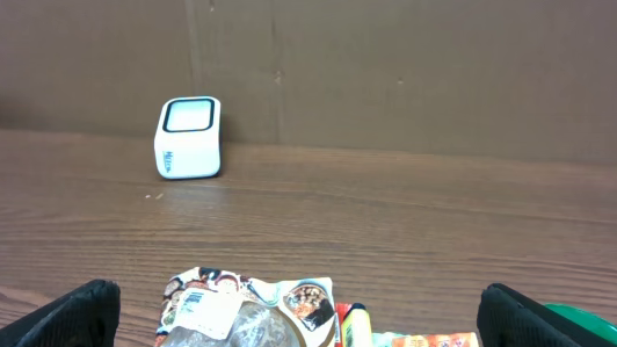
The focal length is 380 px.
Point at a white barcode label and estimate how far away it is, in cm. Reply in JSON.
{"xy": [207, 308], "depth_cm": 28.5}
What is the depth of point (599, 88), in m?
0.519
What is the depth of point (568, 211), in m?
0.451
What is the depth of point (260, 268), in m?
0.373
